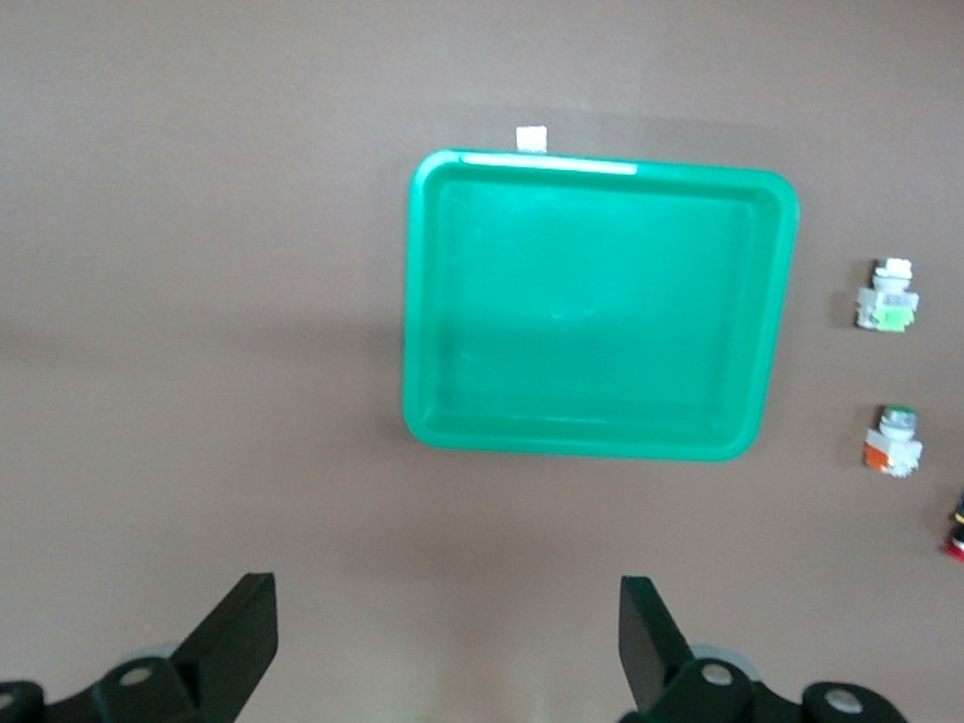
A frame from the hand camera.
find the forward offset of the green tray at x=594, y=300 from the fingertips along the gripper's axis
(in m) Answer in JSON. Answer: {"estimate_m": 0.384}
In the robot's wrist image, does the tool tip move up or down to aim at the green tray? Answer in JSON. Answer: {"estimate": "up"}
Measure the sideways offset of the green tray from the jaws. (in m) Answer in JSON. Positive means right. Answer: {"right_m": 0.109}
